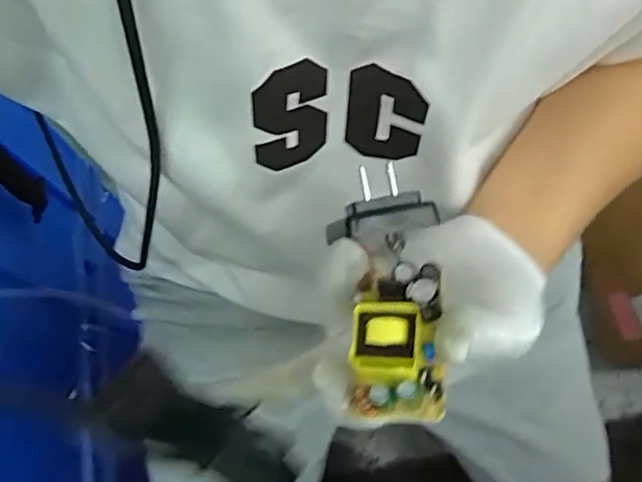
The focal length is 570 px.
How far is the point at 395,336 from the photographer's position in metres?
0.216

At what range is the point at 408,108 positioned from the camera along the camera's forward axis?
266 mm

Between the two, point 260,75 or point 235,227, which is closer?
point 260,75

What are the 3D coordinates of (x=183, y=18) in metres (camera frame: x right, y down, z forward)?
(-0.053, -0.086, 0.221)

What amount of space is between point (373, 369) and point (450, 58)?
5.07 inches

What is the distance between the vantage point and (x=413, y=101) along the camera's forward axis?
0.854 ft

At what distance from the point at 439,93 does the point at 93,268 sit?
0.550 meters

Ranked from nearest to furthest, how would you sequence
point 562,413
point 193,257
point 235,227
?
point 235,227, point 193,257, point 562,413

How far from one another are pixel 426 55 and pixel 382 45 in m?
0.019

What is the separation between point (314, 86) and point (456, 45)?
0.230 ft

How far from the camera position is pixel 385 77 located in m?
0.257

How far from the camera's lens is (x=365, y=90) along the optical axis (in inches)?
10.59

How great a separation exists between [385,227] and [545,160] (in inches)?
5.54

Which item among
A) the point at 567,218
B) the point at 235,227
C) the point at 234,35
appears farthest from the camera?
the point at 235,227

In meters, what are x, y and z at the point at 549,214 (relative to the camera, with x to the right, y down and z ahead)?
(0.130, -0.015, 0.322)

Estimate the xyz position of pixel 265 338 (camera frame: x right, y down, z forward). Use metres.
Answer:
(-0.046, 0.080, 0.470)

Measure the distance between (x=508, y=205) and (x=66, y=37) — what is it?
0.801 ft

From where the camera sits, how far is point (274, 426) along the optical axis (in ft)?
1.503

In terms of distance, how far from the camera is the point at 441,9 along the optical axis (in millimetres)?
215

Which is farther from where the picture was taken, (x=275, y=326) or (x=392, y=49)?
(x=275, y=326)

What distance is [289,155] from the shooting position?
297 mm

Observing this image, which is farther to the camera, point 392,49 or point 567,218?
point 567,218

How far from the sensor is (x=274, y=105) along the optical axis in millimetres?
263
